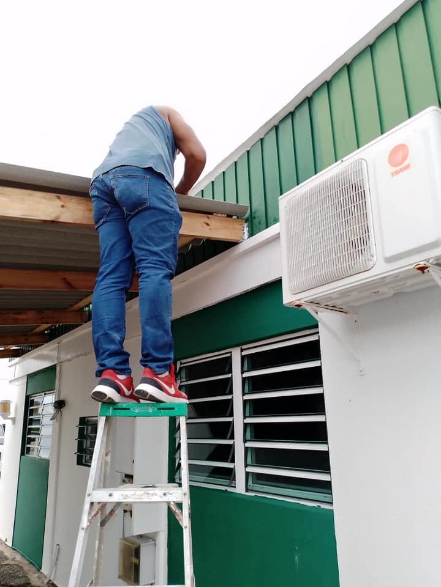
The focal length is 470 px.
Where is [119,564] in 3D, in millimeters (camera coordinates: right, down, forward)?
(-748, 2001, 3434)

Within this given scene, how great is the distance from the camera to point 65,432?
5629 mm

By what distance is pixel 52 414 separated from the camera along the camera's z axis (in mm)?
6461

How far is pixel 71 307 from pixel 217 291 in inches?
106

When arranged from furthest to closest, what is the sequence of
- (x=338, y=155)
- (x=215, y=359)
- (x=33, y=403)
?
(x=33, y=403)
(x=215, y=359)
(x=338, y=155)

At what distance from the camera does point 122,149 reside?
2389 millimetres

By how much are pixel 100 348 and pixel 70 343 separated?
391 cm

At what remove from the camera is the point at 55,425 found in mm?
5898

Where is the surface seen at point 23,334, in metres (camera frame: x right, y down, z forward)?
(-2.96, 0.62, 6.98)

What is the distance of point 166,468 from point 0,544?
5.29 m

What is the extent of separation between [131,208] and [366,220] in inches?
42.4

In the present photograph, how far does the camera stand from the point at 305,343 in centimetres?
271

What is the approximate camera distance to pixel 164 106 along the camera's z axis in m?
2.66

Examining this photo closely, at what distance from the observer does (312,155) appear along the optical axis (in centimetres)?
277

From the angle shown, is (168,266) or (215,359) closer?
(168,266)

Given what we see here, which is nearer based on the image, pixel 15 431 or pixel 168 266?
pixel 168 266

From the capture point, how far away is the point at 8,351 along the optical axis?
8398 mm

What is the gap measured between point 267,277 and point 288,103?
3.69ft

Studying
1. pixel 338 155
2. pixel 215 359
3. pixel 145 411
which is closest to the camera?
pixel 145 411

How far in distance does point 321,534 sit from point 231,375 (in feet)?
3.91

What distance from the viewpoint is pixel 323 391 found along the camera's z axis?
96.1 inches

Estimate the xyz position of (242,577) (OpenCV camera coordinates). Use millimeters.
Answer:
(126, 1655, 2705)

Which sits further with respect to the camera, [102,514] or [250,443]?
[250,443]
